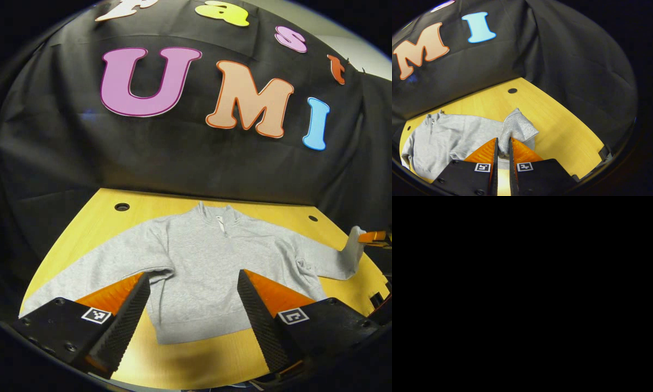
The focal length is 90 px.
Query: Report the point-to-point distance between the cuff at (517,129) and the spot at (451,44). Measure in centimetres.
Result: Roughly 58.3 cm.
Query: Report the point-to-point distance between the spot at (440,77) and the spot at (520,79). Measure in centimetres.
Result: Roughly 58.0 cm.
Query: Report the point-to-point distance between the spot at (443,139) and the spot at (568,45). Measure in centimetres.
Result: Roughly 95.1 cm.
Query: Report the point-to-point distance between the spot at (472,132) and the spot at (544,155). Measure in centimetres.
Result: Roughly 28.6 cm.
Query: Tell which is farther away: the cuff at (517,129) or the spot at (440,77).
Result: The spot at (440,77) is farther.
